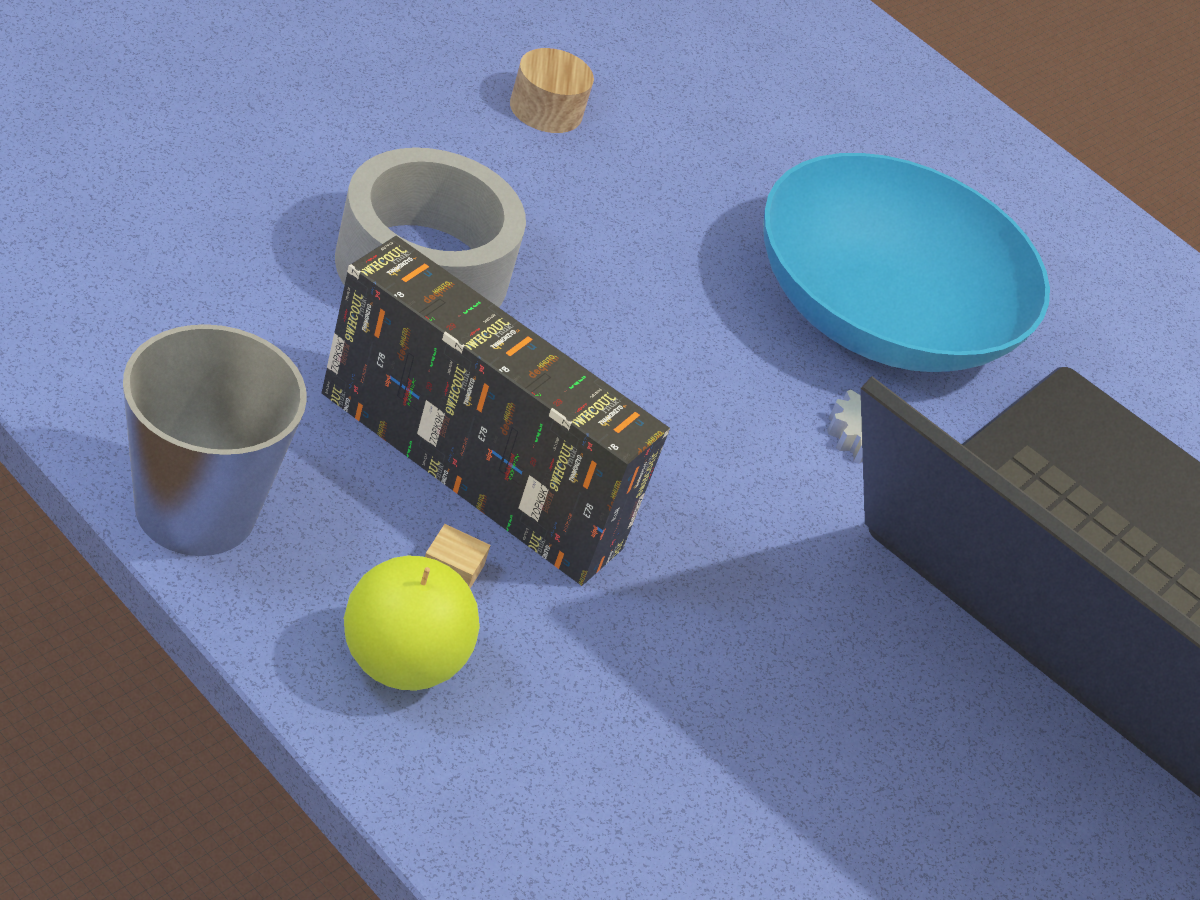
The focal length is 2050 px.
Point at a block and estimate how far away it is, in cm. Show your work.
Position in the image: (459, 552)
Endpoints: (435, 539), (481, 567)
Size in pixels = sqrt((481 - 435)^2 + (567 - 539)^2) = 54 px
Real size ≈ 2.7 cm
Depth = focal length * real size / size in pixels = 2050 * 2.7 / 54 = 102.5 cm
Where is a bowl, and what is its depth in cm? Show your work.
Position in the image: (903, 262)
Endpoints: (766, 204), (1038, 325)
Size in pixels = sqrt((1038 - 766)^2 + (325 - 204)^2) = 298 px
Real size ≈ 17.8 cm
Depth = focal length * real size / size in pixels = 2050 * 17.8 / 298 = 122.4 cm
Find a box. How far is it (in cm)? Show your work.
Position in the image: (491, 409)
Endpoints: (340, 306), (636, 514)
Size in pixels = sqrt((636 - 340)^2 + (514 - 306)^2) = 362 px
Real size ≈ 18.4 cm
Depth = focal length * real size / size in pixels = 2050 * 18.4 / 362 = 104.2 cm
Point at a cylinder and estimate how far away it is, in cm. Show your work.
Position in the image: (551, 90)
Endpoints: (541, 130), (562, 51)
Size in pixels = sqrt((562 - 541)^2 + (130 - 51)^2) = 82 px
Real size ≈ 5.5 cm
Depth = focal length * real size / size in pixels = 2050 * 5.5 / 82 = 137.5 cm
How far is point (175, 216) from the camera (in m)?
1.154
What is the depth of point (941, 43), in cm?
274.2
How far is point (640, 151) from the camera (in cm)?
130.5
